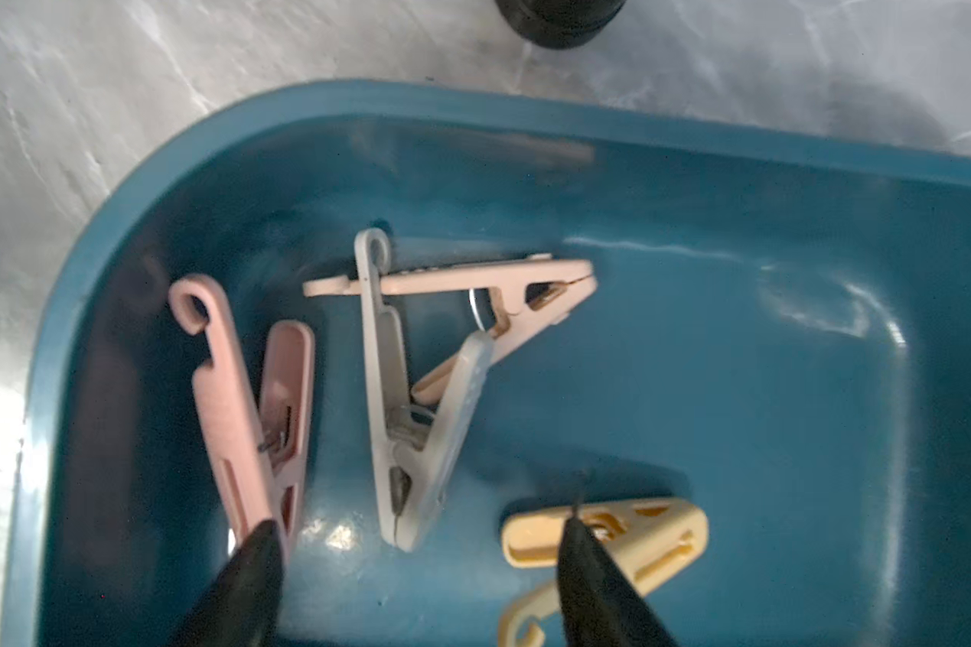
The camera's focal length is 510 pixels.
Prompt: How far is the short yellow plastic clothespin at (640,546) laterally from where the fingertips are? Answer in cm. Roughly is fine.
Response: 6cm right

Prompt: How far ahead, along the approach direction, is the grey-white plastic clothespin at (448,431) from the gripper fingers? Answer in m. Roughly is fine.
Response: 0.03m

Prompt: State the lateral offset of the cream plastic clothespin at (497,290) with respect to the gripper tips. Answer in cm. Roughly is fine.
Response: 2cm right

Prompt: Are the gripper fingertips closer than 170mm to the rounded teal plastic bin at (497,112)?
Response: Yes

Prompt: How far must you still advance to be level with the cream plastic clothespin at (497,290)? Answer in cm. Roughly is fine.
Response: 6cm

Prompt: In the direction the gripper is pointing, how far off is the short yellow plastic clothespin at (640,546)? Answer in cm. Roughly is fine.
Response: 3cm

